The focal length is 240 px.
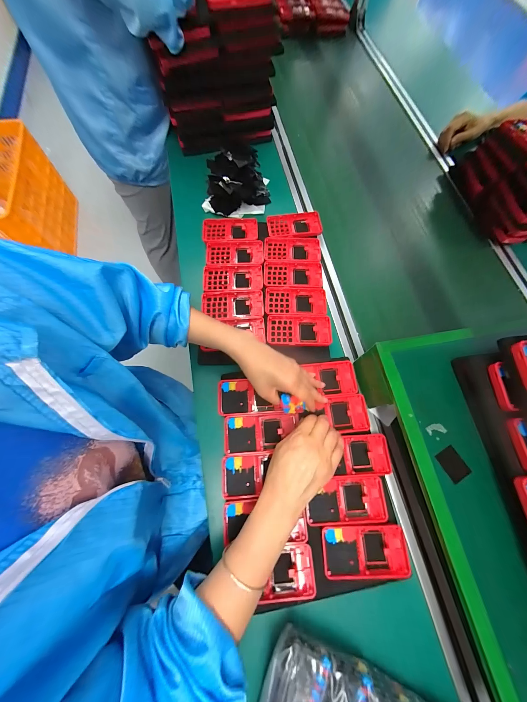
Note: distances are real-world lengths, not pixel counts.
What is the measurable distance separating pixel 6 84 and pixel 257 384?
239.2 cm

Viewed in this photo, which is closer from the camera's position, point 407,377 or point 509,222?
point 407,377

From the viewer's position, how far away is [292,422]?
16.31 inches

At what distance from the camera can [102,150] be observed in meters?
0.648

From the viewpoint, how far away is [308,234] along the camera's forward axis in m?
0.540

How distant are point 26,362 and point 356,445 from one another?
436 millimetres

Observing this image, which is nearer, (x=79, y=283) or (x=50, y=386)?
(x=50, y=386)

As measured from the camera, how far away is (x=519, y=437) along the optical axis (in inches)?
11.34

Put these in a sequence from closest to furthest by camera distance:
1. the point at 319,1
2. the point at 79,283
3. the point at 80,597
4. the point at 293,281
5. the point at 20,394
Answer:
the point at 20,394
the point at 80,597
the point at 79,283
the point at 293,281
the point at 319,1

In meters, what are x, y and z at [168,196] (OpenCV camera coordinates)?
(-0.340, -0.555, 0.844)

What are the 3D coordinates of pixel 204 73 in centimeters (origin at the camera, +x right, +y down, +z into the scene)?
(-13.3, -62.9, 53.5)

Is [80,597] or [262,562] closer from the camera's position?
[80,597]

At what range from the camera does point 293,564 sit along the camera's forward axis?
345 millimetres

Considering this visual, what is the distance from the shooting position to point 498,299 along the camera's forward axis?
59.6cm

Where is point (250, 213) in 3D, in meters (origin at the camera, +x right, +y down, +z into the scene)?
(-0.031, -0.339, 0.581)

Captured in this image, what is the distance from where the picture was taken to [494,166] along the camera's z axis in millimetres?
575

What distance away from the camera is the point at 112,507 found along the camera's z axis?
241 mm

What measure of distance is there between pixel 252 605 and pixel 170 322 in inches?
14.71

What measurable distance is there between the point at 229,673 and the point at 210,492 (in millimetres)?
210

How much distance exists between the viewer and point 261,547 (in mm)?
287

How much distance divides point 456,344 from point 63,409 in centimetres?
50.9

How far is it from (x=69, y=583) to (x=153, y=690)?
14.2 cm

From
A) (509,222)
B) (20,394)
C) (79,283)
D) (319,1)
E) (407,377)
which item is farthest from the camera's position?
(319,1)
